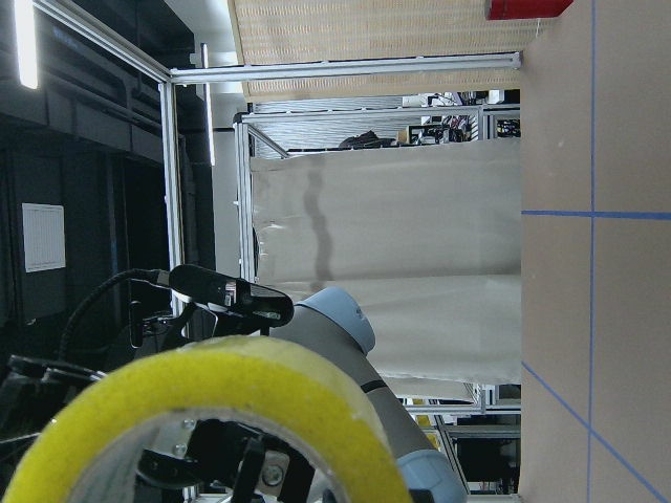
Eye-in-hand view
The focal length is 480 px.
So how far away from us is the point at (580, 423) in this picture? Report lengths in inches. It's 36.8 in away.
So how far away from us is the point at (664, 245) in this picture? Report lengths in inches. It's 25.8 in away.
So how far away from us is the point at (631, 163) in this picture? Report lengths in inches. It's 28.8 in away.
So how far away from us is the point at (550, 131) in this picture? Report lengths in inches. It's 41.0 in away.
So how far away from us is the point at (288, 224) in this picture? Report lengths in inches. It's 75.1 in away.
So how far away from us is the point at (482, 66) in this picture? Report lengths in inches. It's 48.1 in away.
